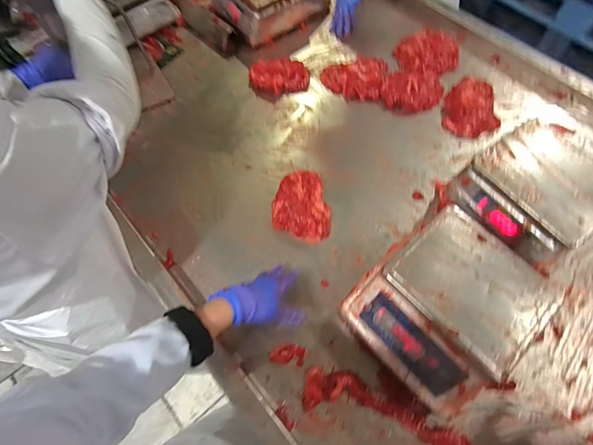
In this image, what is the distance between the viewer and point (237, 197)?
735 mm

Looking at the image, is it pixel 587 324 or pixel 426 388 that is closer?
pixel 426 388

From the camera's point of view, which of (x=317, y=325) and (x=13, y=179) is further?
(x=317, y=325)

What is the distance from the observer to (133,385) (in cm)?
37.3

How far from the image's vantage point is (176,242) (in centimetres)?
68.4

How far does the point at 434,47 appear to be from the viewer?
2.920 feet

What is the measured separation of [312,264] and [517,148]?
1.479 ft

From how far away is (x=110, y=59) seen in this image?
19.97 inches

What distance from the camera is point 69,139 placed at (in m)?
0.404

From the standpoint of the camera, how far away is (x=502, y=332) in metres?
0.475

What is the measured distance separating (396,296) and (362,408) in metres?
0.199

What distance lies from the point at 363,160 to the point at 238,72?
41.6 cm

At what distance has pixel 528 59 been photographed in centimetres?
85.3

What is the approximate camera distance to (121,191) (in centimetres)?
71.5

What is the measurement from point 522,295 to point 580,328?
0.236 m

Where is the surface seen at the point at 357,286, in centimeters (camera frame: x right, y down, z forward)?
(10.6, 11.0, 60.3)

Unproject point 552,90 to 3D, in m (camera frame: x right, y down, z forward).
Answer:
(0.621, -0.322, 0.843)

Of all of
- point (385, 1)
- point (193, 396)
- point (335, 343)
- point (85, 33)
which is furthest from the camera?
point (193, 396)

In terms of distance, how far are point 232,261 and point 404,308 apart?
0.328 m

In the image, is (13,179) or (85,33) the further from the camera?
(85,33)

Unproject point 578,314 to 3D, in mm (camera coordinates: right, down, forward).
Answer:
(510, 166, 629)

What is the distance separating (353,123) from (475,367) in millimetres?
578

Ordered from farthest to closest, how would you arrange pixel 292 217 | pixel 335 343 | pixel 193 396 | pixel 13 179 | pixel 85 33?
pixel 193 396 > pixel 292 217 > pixel 335 343 > pixel 85 33 > pixel 13 179
